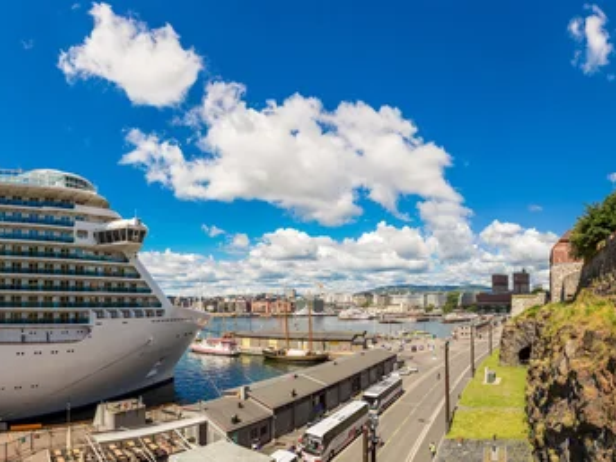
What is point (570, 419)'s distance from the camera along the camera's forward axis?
686 inches

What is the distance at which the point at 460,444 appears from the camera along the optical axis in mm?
25365

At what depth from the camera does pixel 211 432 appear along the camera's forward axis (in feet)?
98.0

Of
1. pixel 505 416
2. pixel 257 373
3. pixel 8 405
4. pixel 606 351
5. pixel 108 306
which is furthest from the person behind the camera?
pixel 257 373

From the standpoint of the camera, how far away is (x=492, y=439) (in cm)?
2544

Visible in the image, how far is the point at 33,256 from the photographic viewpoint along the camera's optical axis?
38669 millimetres

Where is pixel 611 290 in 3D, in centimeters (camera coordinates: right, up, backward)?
(1422, -281, -2427)

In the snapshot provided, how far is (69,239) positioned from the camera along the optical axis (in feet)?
132

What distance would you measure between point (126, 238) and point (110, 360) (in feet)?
33.6

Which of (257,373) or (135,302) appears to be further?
(257,373)

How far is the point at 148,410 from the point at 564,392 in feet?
105

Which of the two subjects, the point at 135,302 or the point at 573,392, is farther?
the point at 135,302

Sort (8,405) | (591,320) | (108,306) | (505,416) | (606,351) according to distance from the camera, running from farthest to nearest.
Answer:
(108,306) > (8,405) > (505,416) > (591,320) > (606,351)

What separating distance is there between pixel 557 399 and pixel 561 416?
60.4 inches

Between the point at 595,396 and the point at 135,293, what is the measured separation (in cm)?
3664

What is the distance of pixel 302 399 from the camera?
37907 mm

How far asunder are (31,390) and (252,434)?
1719 centimetres

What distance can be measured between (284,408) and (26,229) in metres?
25.6

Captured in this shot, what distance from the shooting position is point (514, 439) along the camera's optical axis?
2496 cm

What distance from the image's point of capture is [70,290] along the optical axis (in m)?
39.5

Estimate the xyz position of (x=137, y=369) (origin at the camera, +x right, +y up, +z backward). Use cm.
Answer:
(-1495, -1201, -4142)

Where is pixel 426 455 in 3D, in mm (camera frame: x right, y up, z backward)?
(7028, -13594, -30211)

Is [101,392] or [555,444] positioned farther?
[101,392]
